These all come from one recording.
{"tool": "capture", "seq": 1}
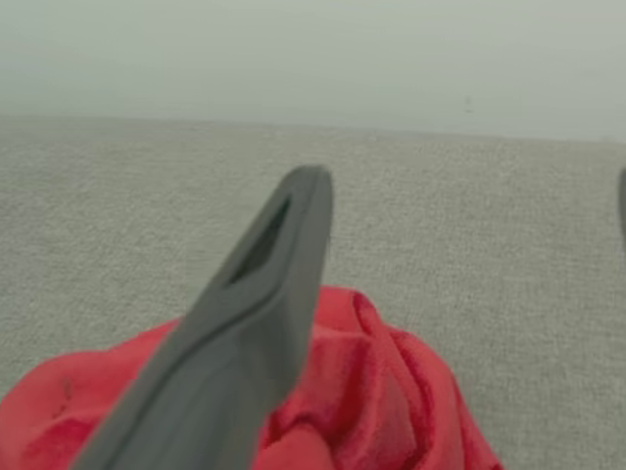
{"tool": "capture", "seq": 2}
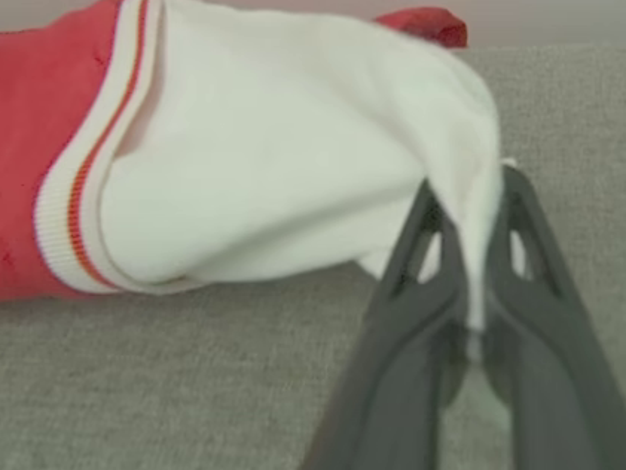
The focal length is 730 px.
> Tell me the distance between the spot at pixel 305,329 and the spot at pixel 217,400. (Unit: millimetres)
24
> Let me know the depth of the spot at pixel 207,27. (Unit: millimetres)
155
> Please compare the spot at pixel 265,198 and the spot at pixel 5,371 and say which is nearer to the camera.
spot at pixel 265,198
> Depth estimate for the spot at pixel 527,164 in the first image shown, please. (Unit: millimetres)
444
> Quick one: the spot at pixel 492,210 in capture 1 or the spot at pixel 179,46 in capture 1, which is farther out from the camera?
spot at pixel 179,46 in capture 1
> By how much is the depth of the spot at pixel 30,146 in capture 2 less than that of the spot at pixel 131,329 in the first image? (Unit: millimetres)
190
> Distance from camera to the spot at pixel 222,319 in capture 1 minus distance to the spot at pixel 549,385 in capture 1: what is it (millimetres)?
-209
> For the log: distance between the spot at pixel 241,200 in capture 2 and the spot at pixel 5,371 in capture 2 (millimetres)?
88
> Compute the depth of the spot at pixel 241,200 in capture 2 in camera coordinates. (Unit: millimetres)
144
